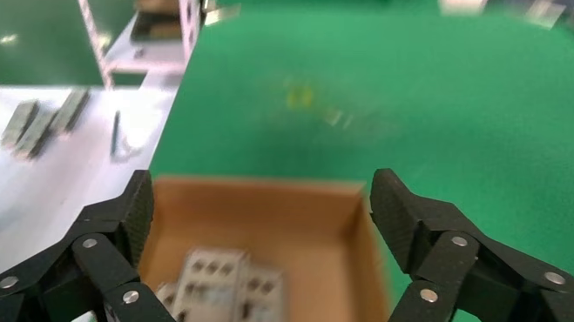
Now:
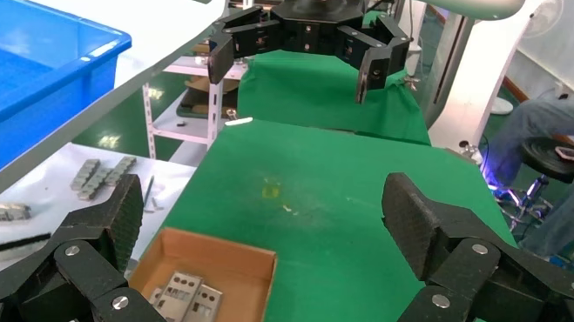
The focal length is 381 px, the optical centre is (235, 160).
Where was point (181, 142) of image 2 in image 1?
[146, 73]
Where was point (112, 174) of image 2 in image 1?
[59, 116]
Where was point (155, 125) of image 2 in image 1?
[107, 60]
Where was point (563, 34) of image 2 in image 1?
out of view
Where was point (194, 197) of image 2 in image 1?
[189, 125]
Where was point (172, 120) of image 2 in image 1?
[126, 51]
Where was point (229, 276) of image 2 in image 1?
[281, 238]
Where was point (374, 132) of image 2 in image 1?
hidden
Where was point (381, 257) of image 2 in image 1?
[495, 164]
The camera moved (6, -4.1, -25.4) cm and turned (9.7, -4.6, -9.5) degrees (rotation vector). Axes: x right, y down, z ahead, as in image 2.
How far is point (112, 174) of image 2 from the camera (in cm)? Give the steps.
Match in image 1: (59, 116)
Lens distortion: small
With the camera's turn undone = (59, 116) rotated by (-9.7, 4.6, 9.5) degrees = (100, 156)
Parallax in y = 156 - 174 = -18 px
Pixels from centre = 156 - 160 = -4 px
Depth = (focal length * move down - pixels from centre * move ahead) / parallax = (381 * (-4.1) - (-4) * (-25.4)) / (-18) = (-1562.1 - 101.6) / (-18) = -1663.7 / (-18) = 92.4 cm
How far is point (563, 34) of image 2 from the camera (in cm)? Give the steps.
Match in image 1: out of view, so can't triangulate
Depth ~ 270.2 cm
